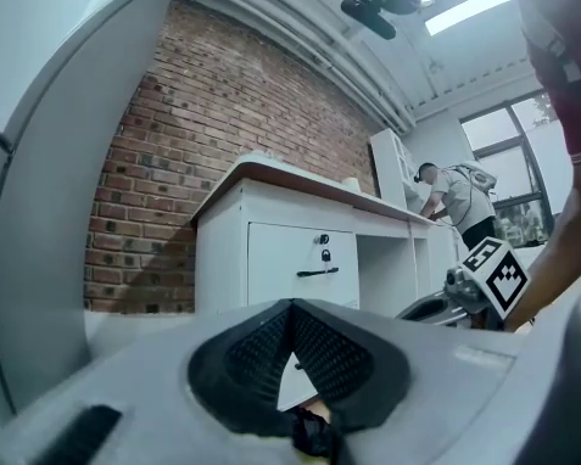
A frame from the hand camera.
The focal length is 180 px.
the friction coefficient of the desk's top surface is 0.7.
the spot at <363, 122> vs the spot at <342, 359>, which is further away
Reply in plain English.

The farther one is the spot at <363, 122>.

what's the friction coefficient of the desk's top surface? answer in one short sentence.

the desk's top surface has a friction coefficient of 0.7.

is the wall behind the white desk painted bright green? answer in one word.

no

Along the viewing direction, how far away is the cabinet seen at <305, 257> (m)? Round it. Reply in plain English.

Depth: 0.4 meters.

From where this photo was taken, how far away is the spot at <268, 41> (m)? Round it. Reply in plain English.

Its depth is about 1.1 meters.

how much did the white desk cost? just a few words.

can't tell from the photo.

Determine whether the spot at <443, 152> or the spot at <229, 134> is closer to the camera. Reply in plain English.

Closer: the spot at <229, 134>

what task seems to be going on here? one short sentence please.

it looks like someone is using hand-held grippers around a white desk with drawers, maybe to work with something in or near it.

